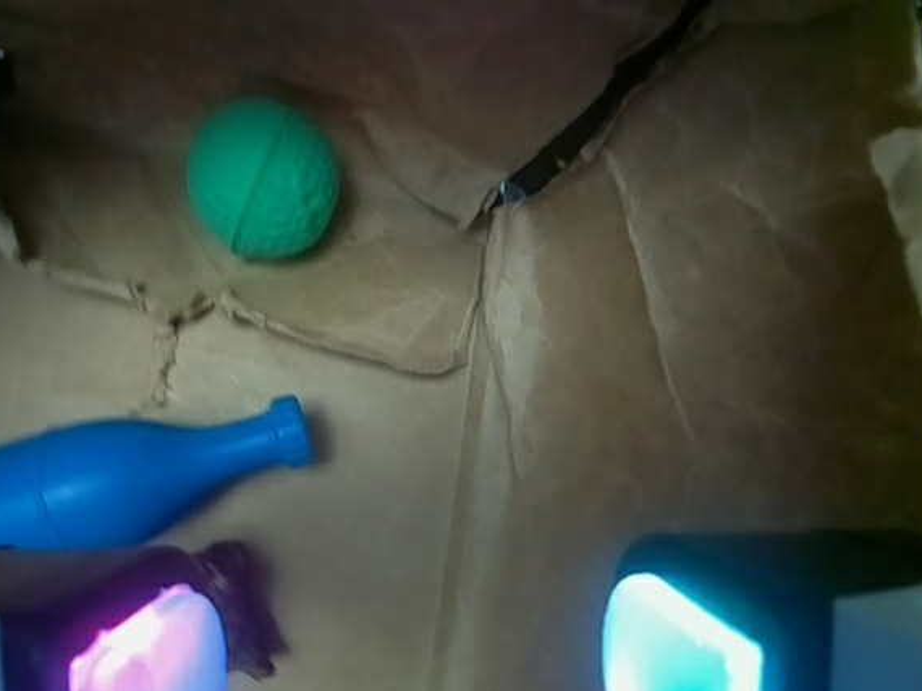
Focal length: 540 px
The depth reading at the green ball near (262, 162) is 12 cm.
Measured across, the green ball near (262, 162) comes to 4 cm.
